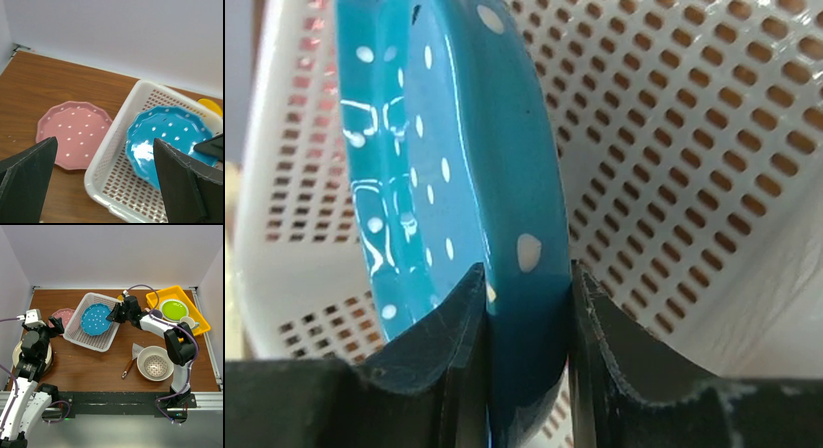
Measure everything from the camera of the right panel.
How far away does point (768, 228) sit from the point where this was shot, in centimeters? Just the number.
19.7
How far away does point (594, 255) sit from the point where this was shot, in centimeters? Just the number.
25.3
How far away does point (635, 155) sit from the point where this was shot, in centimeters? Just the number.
23.0
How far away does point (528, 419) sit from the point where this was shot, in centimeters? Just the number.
12.7
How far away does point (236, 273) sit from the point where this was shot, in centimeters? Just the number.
32.3
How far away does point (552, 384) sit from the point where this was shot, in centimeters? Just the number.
12.9
